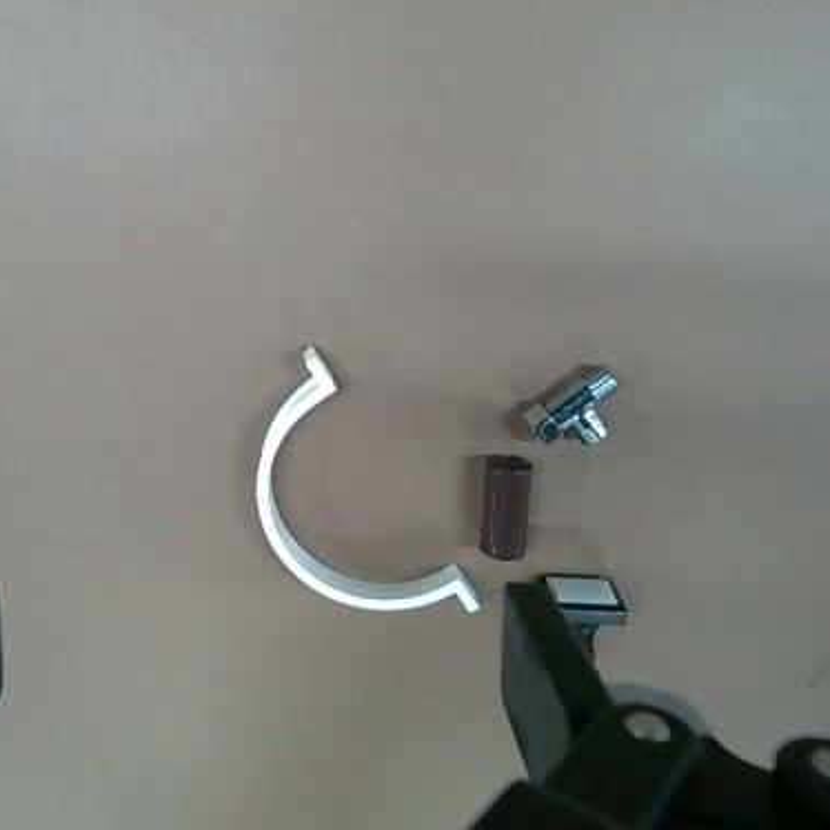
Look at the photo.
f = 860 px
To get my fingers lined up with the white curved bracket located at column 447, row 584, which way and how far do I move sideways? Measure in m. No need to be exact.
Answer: 0.10 m to the right.
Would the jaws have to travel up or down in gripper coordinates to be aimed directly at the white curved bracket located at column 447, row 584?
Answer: Down.
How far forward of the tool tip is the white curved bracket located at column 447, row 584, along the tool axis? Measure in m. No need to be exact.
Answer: 0.38 m.
